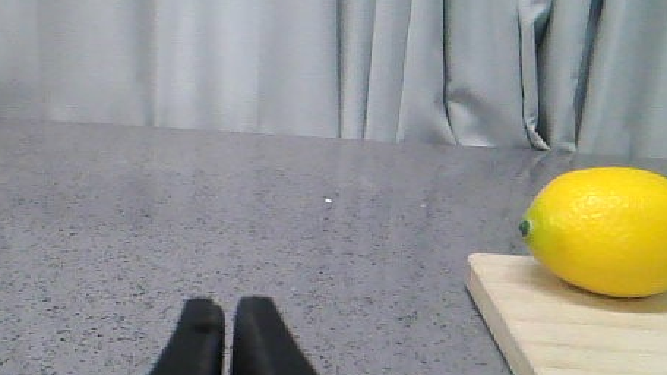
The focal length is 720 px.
The lemon sits on which side of the fingers, left or right? Tell me briefly.
That's right.
how far forward along the gripper's pointing direction is the lemon relative to the finger tips
Tell me briefly.
8.1 inches in the pointing direction.
